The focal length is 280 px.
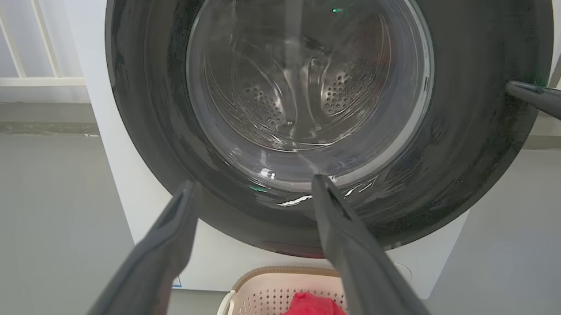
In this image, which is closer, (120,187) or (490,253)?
(120,187)

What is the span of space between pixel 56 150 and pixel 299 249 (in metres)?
1.019

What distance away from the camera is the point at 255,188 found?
39.5 cm

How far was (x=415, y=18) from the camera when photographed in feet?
0.945

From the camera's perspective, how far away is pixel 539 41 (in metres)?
0.256

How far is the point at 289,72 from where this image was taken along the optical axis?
14.16 inches

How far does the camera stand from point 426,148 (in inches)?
13.87

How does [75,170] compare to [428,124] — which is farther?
[75,170]

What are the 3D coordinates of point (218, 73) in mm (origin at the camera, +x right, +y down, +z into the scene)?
(-82, -110, 357)

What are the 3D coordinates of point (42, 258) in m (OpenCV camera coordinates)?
(-0.531, 0.229, 0.600)

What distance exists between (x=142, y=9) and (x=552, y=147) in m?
1.486

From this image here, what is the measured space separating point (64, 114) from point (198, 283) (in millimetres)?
927

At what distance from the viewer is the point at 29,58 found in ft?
3.091

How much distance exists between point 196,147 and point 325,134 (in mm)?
180

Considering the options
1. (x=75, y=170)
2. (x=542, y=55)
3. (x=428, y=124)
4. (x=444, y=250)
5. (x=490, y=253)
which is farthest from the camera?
(x=75, y=170)

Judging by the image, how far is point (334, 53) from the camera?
13.52 inches

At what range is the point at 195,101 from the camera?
35.9 centimetres

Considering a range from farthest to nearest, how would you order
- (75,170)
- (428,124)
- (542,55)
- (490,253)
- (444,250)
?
(75,170) > (490,253) > (444,250) > (428,124) > (542,55)

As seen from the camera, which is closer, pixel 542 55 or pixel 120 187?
pixel 542 55

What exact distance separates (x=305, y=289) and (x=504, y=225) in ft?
2.000

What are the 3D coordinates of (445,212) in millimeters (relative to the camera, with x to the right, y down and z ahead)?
(205, 68, 362)

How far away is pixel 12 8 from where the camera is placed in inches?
33.36

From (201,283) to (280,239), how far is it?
0.788 feet
